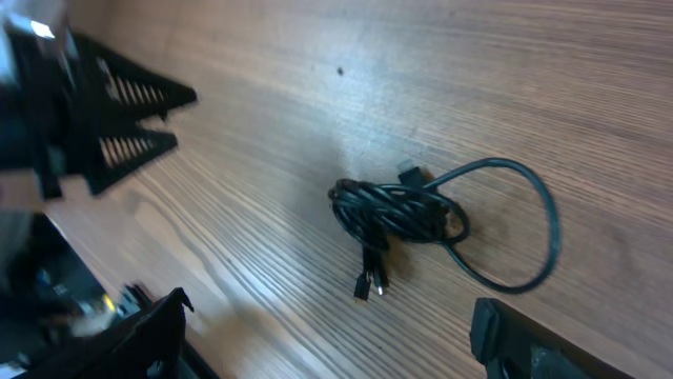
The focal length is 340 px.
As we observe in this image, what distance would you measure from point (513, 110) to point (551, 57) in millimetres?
49

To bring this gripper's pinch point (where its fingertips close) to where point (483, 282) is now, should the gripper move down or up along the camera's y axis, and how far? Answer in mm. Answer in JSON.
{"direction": "down", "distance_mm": 42}

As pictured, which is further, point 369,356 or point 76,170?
point 369,356

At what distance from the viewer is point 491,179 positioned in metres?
0.285

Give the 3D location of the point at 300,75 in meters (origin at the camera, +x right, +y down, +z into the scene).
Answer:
(-0.039, -0.136, 0.408)

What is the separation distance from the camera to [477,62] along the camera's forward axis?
11.88 inches

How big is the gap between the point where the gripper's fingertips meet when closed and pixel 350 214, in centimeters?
20.1

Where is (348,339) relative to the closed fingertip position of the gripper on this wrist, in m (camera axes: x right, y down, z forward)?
(0.015, 0.114, 0.241)

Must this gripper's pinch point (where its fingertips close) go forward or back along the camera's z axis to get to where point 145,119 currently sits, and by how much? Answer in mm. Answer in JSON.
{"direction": "forward", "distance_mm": 126}

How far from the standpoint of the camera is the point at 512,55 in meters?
0.288

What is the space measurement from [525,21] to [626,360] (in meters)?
0.266

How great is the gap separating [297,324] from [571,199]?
28.3 centimetres

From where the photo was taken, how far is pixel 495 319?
0.277ft

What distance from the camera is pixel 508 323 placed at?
7.9 cm

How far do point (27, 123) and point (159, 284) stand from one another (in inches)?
14.88

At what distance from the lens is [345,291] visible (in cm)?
34.3

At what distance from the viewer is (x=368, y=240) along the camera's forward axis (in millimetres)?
299

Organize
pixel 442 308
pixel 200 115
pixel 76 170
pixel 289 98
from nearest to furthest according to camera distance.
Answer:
pixel 76 170
pixel 442 308
pixel 289 98
pixel 200 115

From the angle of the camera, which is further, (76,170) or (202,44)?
(202,44)

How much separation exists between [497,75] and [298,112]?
0.702 ft

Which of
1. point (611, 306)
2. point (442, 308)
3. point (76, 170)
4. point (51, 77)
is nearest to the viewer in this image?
point (51, 77)

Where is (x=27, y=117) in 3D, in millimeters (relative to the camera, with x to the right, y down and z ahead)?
(-165, -38, 182)

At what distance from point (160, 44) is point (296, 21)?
0.975 feet

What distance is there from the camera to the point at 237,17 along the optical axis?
48.3 centimetres

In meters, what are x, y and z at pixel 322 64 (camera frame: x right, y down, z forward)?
(-0.013, -0.142, 0.392)

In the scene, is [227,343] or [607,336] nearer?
[607,336]

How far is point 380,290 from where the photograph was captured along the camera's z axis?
12.51 inches
